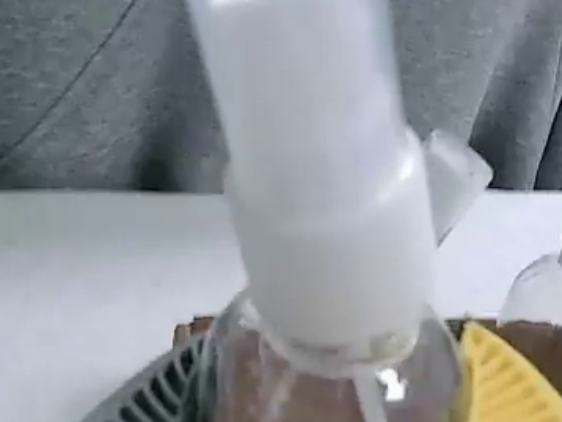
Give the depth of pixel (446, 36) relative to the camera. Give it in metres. 0.406 metres
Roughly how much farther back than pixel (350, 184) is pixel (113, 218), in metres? 0.299 metres
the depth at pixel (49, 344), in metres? 0.297 metres
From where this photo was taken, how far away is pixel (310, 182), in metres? 0.083 metres
